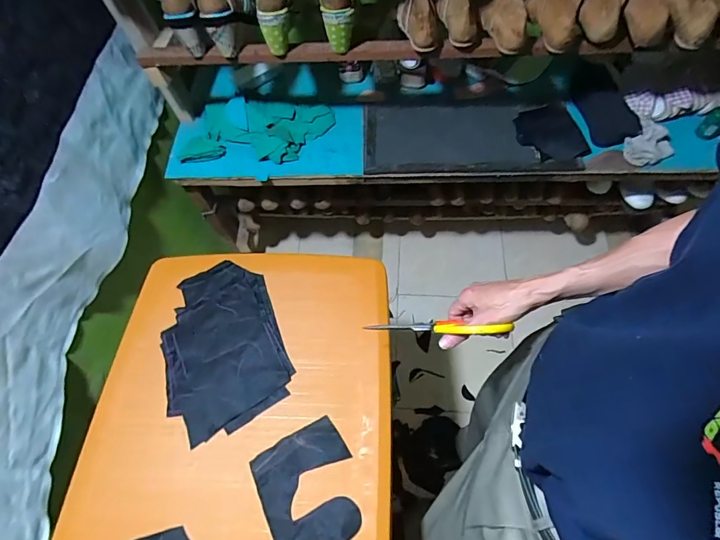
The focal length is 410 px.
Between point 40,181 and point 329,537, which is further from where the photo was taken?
point 40,181

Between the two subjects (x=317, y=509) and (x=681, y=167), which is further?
(x=681, y=167)

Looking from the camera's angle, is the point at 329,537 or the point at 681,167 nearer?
the point at 329,537

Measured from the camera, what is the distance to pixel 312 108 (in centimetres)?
112.9

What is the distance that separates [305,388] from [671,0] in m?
1.051

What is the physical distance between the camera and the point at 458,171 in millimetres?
1017

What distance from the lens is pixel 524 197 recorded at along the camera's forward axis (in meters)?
1.220

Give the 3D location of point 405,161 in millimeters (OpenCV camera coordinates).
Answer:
(118, -281, 1038)

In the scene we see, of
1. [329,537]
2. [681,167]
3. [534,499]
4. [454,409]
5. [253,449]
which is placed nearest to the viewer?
[534,499]

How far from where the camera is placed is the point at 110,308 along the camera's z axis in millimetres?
1056

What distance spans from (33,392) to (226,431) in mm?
377

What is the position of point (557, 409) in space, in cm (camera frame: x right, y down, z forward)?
(18.3, 12.9, 37.9)

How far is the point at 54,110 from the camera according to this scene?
30.63 inches

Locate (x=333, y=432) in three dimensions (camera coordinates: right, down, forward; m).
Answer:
(-0.042, 0.256, 0.656)

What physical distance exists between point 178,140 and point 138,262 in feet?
1.112

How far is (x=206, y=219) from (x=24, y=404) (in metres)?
0.663

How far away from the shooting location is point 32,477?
2.358 feet

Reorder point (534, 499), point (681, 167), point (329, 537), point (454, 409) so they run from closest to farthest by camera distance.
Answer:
1. point (534, 499)
2. point (329, 537)
3. point (681, 167)
4. point (454, 409)

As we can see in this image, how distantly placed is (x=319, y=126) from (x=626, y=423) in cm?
99.8

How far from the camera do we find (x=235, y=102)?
110.5 centimetres

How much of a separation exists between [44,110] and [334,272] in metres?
0.610

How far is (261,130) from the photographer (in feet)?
3.535

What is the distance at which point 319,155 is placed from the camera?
1.070m
